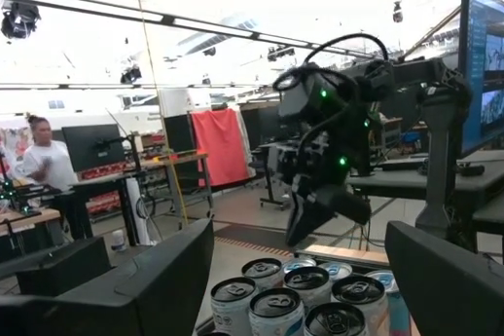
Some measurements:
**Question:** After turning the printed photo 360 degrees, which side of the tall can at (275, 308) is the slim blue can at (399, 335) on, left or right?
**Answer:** right

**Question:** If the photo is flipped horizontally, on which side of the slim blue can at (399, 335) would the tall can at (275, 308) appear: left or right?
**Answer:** right

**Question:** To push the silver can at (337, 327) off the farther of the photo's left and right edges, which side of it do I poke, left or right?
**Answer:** right

